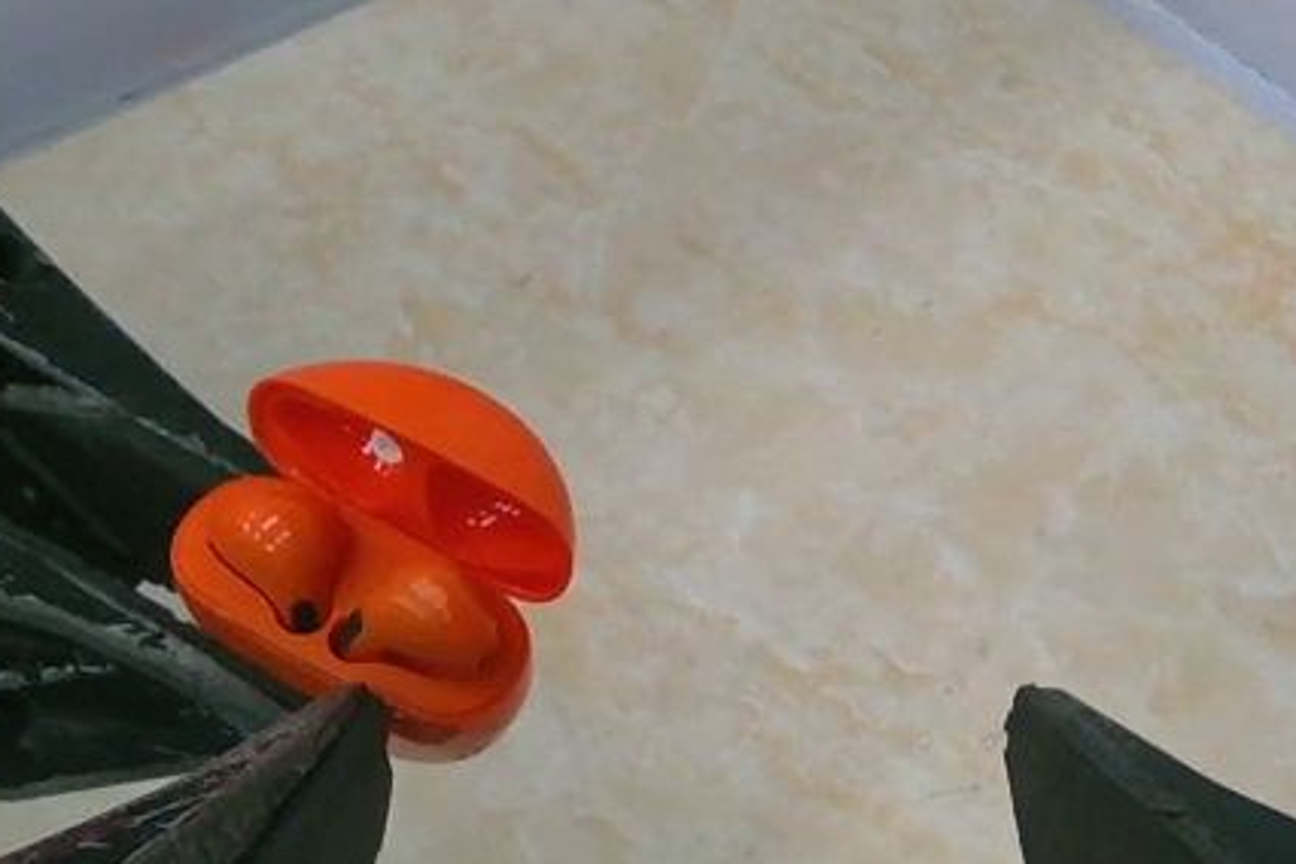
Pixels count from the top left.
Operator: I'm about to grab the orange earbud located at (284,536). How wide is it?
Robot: 2 cm
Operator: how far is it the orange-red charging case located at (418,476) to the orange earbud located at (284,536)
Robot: 2 cm
